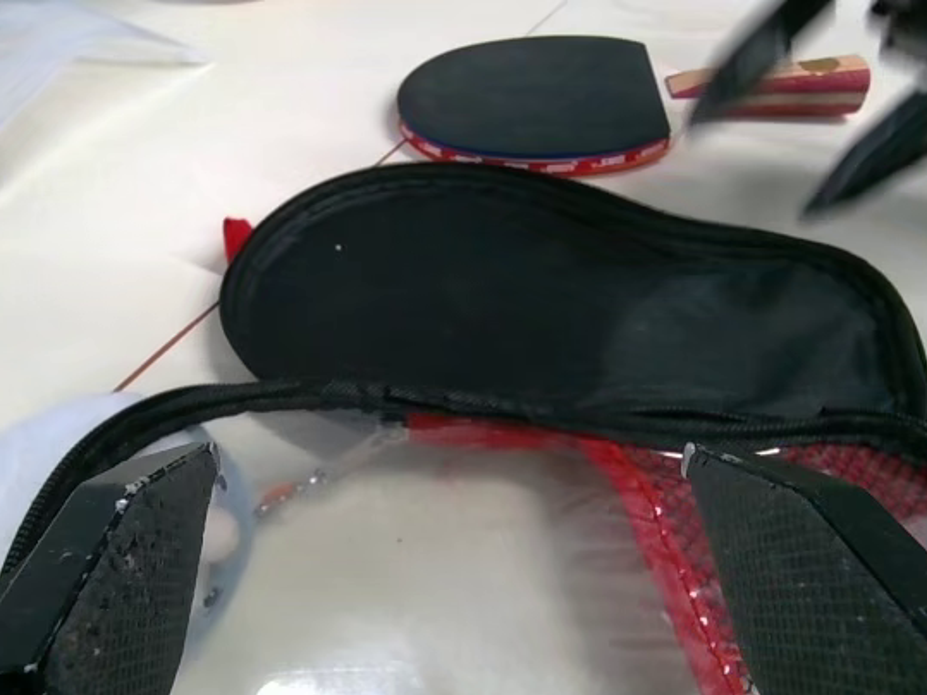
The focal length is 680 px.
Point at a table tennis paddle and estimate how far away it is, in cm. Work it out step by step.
Pixel: (534, 98)
Edges: (396, 106), (664, 106)
Size in the image = 664 - 396 = 268 px
Real size ~ 14.5 cm
Distance from the camera = focal length * real size / size in the image = 680 * 14.5 / 268 = 36.8 cm
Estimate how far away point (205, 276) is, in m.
0.303
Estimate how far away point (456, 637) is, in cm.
19.1
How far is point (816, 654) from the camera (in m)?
0.070
